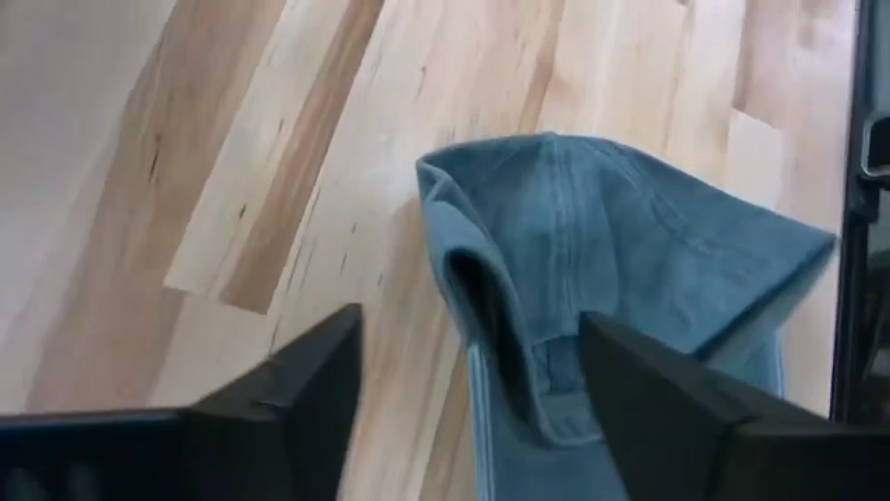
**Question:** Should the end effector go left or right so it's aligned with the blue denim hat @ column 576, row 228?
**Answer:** Going by the photo, right.

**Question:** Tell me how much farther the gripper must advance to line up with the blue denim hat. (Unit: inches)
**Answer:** Around 4.7 in to go.

